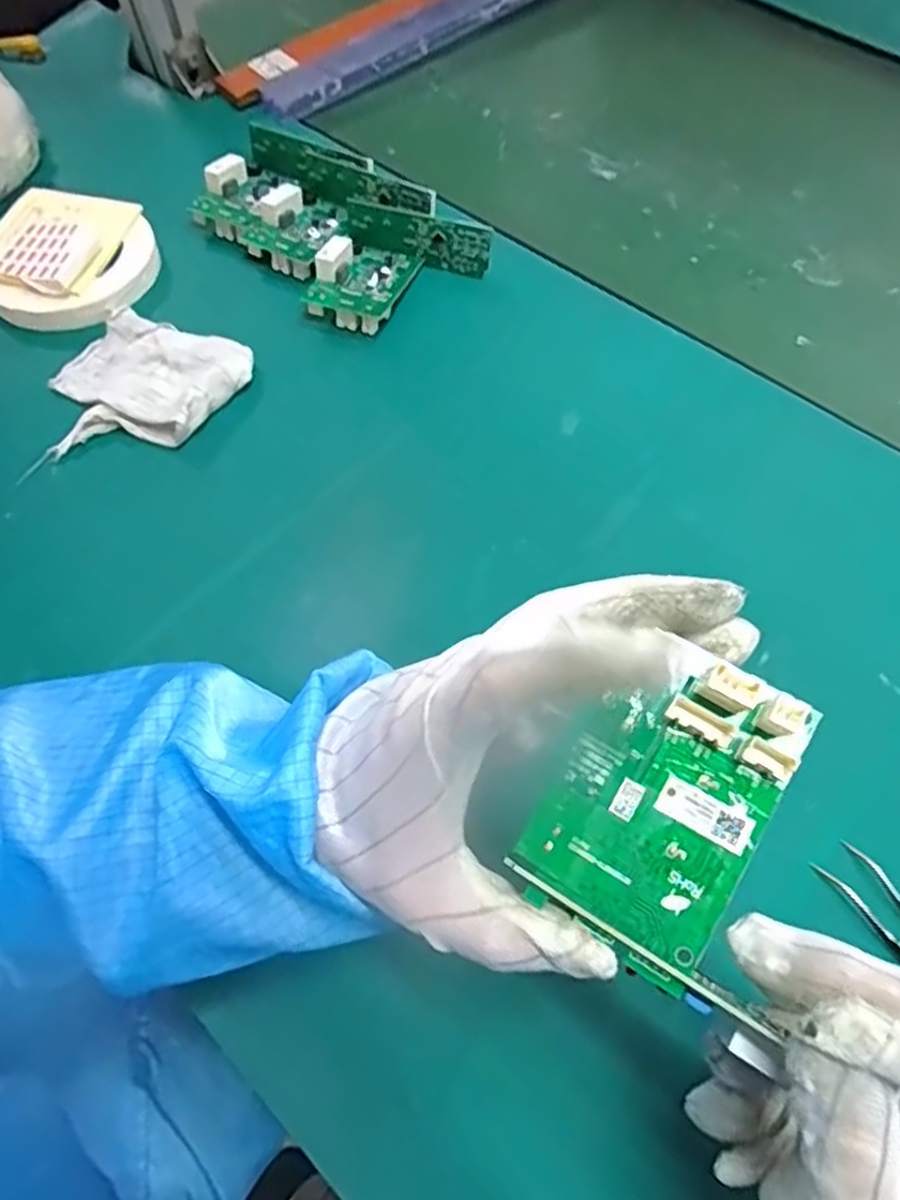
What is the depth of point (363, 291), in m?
0.47
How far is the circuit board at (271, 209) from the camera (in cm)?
51.7
